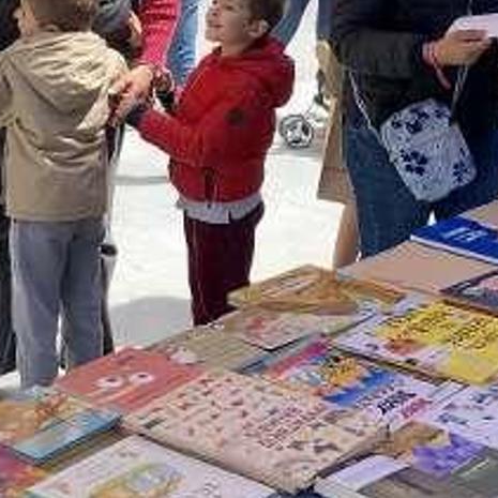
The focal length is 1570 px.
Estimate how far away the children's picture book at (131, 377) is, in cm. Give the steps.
Edge pixels: (56, 385), (205, 368)
Physical size ≈ 24.0 cm
Apparent size = √((205 − 56)² + (385 − 368)²) = 150 px
Depth = focal length × physical size ÷ apparent size = 1570 × 24.0 ÷ 150 = 251.2 cm
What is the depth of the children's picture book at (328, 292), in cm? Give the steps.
Edge pixels: (239, 288), (401, 299)
Physical size ≈ 30.3 cm
Apparent size = √((401 − 239)² + (299 − 288)²) = 162 px
Depth = focal length × physical size ÷ apparent size = 1570 × 30.3 ÷ 162 = 293.6 cm
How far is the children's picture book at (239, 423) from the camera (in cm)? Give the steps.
Edge pixels: (124, 416), (384, 431)
Physical size ≈ 38.8 cm
Apparent size = √((384 − 124)² + (431 − 416)²) = 260 px
Depth = focal length × physical size ÷ apparent size = 1570 × 38.8 ÷ 260 = 234.3 cm
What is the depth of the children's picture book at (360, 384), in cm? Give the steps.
Edge pixels: (278, 356), (437, 405)
Physical size ≈ 27.1 cm
Apparent size = √((437 − 278)² + (405 − 356)²) = 166 px
Depth = focal length × physical size ÷ apparent size = 1570 × 27.1 ÷ 166 = 256.3 cm
